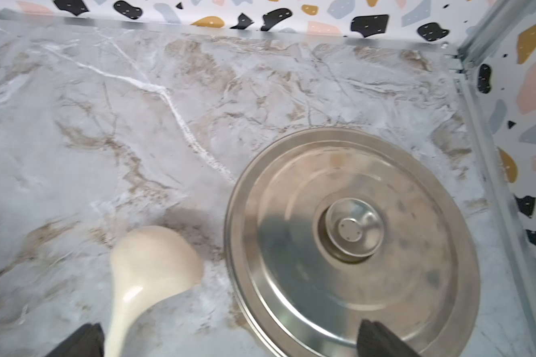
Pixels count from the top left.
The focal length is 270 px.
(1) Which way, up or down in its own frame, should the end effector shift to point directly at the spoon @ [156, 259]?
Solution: down
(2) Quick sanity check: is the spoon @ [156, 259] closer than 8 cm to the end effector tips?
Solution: nope
